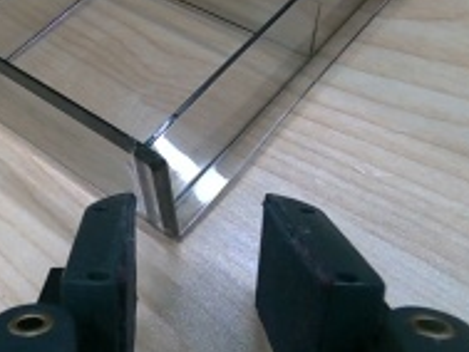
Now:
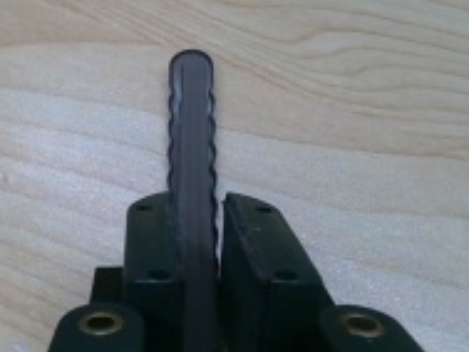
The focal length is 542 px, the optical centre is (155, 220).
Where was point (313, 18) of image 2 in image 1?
out of view
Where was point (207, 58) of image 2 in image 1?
out of view
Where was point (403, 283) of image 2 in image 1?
out of view
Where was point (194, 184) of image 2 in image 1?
out of view
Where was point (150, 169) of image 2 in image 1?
out of view
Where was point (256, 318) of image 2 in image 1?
on the gripper
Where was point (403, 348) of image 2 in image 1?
on the gripper
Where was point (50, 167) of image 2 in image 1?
out of view
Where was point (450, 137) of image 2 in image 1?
out of view
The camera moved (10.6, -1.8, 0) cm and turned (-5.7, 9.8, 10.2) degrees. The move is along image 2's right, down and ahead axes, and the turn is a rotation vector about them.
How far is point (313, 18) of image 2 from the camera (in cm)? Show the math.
Same point in image 1: out of view, so can't triangulate
Depth by eye ≈ 14.9 cm
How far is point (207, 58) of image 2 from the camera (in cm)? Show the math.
Same point in image 1: out of view, so can't triangulate
Depth by eye ≈ 13.7 cm
